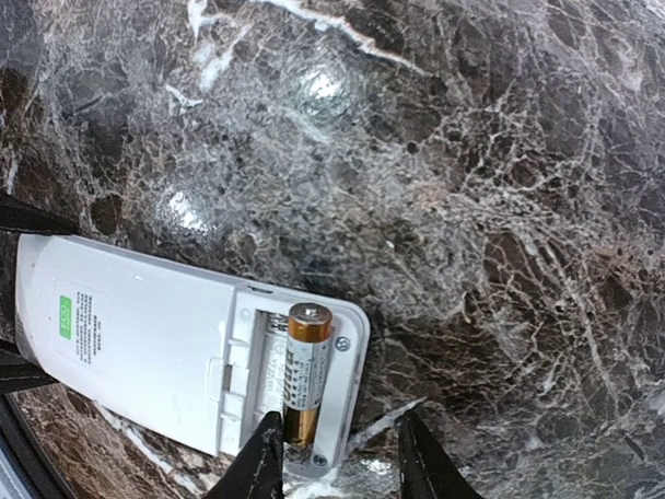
[INFO] fingers-to-green sticker seen at (67,304) vertical offset, tool frame: up 22 mm
[INFO] finger-to-battery seen at (310,318) gap: 35 mm
[INFO] approach-axis distance from the jaw tips to the green sticker seen at (67,304): 21 mm
[INFO] side shift to align with the green sticker seen at (67,304): left 94 mm
